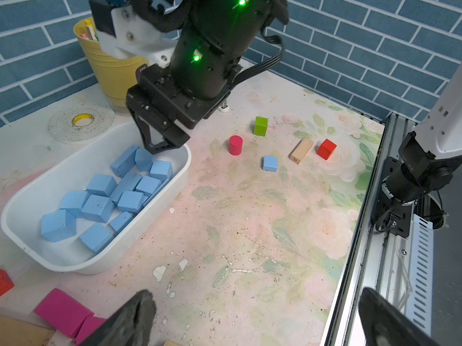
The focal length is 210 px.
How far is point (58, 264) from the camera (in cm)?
29.0
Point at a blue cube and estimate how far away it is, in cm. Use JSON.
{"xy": [58, 223], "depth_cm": 30.1}
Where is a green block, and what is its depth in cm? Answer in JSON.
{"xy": [260, 128], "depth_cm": 50.4}
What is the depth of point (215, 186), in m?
0.41
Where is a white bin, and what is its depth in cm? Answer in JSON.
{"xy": [66, 255], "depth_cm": 30.9}
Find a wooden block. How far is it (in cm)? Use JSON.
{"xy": [304, 146], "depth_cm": 50.3}
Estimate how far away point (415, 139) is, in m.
0.37
